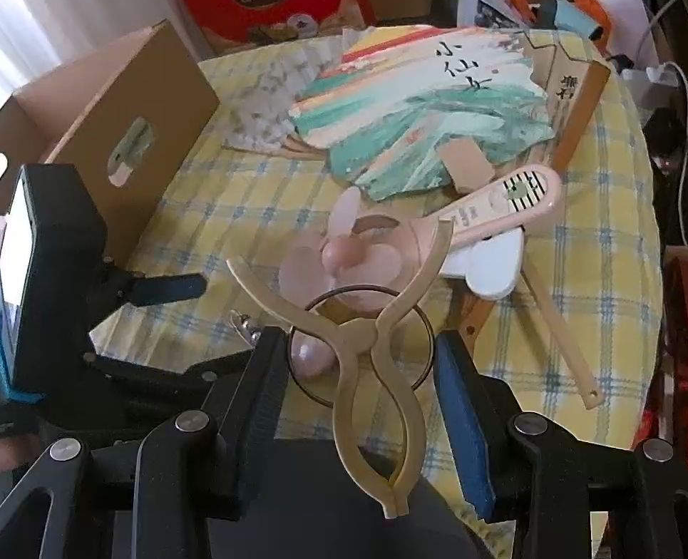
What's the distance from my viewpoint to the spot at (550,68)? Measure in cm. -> Its depth is about 29.6 centimetres.
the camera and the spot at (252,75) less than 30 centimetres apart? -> nope
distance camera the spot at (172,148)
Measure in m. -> Roughly 0.368 metres.
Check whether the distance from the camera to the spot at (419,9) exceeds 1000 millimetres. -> nope
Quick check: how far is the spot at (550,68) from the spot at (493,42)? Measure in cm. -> ~5.3 centimetres
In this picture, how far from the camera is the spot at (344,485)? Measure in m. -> Its depth is about 0.178 metres.
